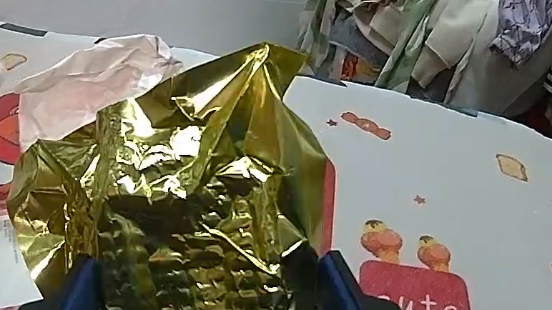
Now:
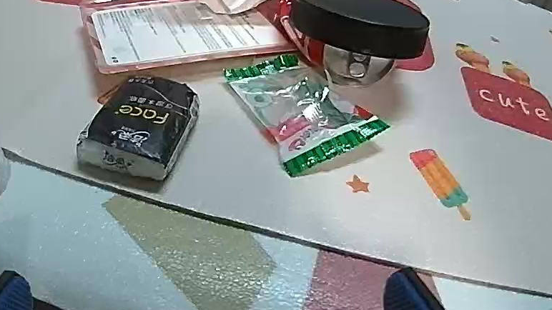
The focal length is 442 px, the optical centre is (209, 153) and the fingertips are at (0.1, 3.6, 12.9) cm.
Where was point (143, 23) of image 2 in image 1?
[8, 243]
